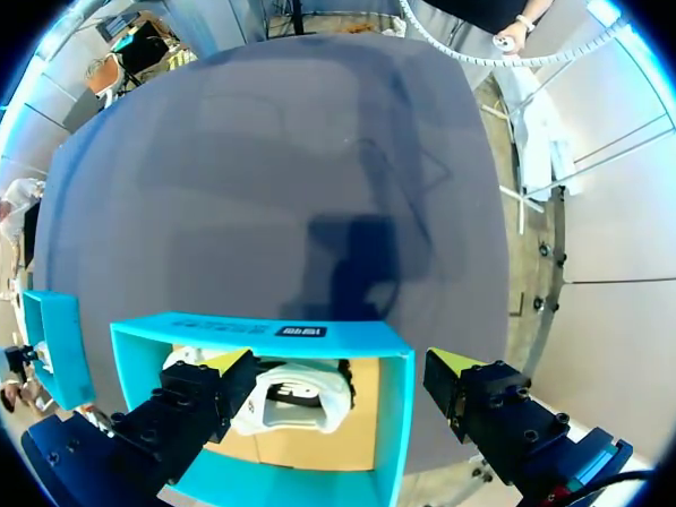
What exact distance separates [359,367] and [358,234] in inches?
7.73

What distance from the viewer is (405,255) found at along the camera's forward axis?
0.346 meters

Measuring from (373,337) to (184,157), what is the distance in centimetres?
45.3

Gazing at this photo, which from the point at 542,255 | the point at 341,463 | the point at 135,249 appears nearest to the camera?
the point at 341,463

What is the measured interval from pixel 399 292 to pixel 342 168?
21.0cm

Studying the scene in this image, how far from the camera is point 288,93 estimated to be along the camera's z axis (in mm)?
380

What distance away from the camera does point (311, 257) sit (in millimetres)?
346

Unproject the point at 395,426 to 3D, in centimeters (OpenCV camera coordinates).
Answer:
(6.4, 19.3, 21.2)

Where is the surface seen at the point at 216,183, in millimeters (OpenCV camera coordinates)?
(-207, -120, 361)

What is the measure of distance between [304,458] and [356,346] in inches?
11.82

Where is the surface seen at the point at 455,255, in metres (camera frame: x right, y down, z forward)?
(0.186, 0.002, 0.346)

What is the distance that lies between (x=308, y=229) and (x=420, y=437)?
1.339 feet

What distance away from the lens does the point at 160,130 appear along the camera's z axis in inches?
14.91

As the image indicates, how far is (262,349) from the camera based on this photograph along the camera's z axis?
198mm

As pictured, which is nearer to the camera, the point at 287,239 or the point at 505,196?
the point at 287,239

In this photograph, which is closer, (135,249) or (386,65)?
(135,249)

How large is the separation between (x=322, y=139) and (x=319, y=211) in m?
0.127

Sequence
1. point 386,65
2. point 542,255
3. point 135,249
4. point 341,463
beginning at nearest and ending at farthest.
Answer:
point 341,463
point 135,249
point 386,65
point 542,255

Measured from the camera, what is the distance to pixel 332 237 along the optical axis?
349 millimetres

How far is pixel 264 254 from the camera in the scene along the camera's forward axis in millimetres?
347

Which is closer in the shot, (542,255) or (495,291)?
(495,291)

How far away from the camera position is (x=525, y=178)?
3.410ft

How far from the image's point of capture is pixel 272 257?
0.346m
